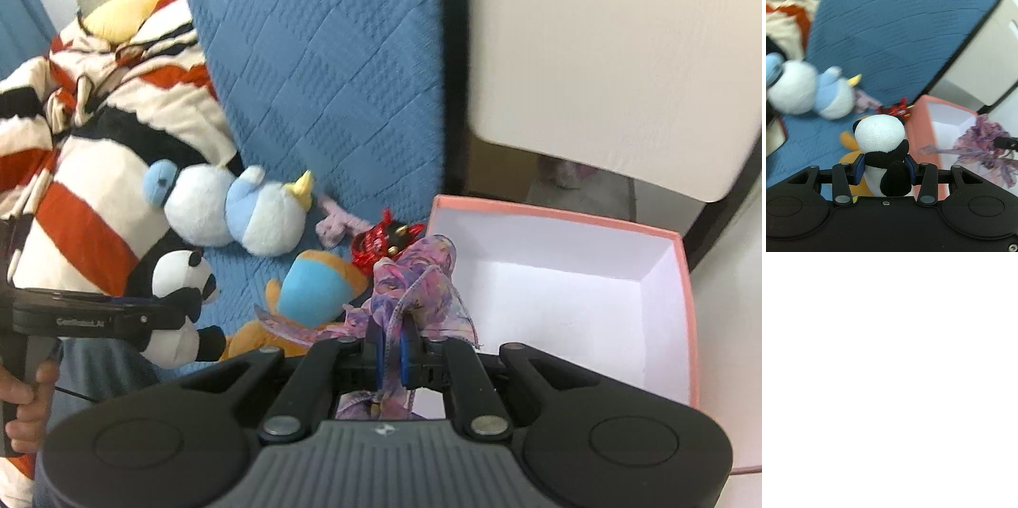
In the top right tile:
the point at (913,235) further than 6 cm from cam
No
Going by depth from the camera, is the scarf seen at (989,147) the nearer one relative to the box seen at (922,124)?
Yes
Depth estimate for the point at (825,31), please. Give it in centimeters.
25 cm
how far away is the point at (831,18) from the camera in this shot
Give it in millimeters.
217 mm
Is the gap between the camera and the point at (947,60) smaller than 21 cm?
No
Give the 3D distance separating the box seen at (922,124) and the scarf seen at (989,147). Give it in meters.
0.22 m
